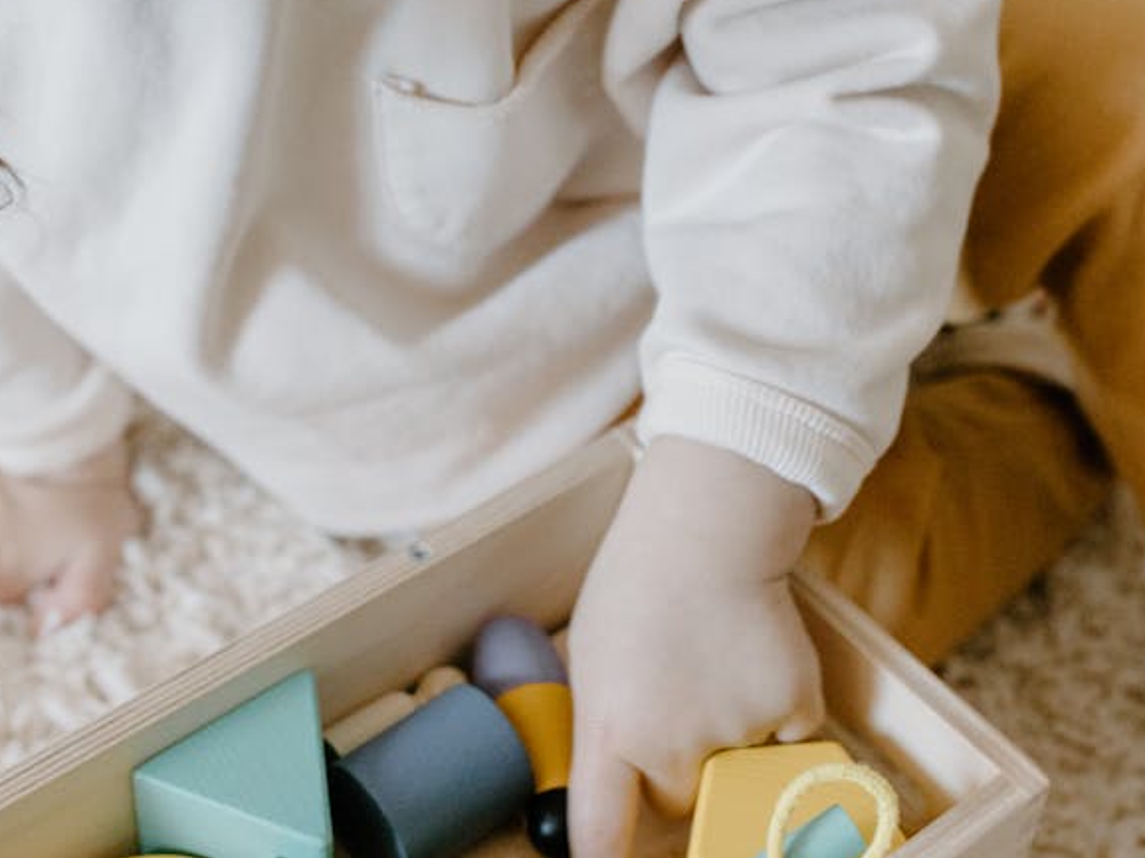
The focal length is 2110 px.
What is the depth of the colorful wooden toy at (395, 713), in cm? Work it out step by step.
Edges: (330, 746), (456, 668)
True size: about 4.9 cm
Size in pixels = sqrt((456 - 330)^2 + (746 - 668)^2) = 148 px
Distance from the camera = focal length * true size / size in pixels = 2110 * 4.9 / 148 = 69.9 cm
